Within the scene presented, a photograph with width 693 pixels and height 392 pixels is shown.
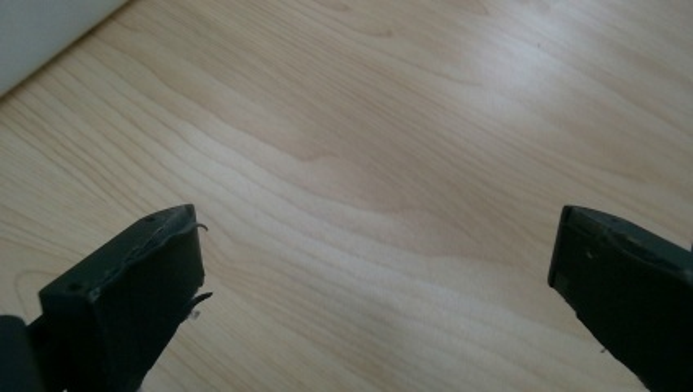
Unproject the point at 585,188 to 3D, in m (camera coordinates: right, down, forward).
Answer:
(0.138, -0.004, 0.203)

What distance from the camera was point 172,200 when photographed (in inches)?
6.67

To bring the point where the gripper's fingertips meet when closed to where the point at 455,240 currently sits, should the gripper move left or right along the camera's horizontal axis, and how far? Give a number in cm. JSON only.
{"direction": "right", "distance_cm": 4.7}

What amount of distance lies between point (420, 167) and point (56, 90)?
0.195m

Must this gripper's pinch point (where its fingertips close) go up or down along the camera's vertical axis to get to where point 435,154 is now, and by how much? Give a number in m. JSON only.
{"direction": "up", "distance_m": 0.030}

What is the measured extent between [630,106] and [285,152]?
226 millimetres

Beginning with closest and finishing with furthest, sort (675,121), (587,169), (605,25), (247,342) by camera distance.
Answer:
(247,342)
(587,169)
(675,121)
(605,25)

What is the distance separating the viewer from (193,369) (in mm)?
145

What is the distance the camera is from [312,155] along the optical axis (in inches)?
7.38

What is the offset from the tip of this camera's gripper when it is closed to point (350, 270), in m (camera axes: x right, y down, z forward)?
(-0.007, 0.029, 0.056)

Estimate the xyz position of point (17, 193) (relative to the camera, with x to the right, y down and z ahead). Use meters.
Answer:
(-0.150, -0.001, 0.161)

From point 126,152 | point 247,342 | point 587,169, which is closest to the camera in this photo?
point 247,342

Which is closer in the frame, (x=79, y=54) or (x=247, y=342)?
(x=247, y=342)

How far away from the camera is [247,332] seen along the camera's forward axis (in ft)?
0.502

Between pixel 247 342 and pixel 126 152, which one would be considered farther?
pixel 126 152

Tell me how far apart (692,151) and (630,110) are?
0.044 metres

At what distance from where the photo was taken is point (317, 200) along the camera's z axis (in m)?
0.179

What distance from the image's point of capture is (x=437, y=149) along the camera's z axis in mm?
199

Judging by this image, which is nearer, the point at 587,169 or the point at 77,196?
the point at 77,196

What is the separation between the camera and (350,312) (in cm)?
16.1

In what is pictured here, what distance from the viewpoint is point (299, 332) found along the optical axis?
15.6 centimetres

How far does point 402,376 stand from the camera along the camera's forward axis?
155 millimetres

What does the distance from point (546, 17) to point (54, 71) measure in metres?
0.311

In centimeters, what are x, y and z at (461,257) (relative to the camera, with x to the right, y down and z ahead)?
(5.8, 3.1, 17.8)

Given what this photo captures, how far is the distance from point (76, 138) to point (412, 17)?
0.208m

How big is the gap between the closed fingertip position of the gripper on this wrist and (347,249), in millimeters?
63
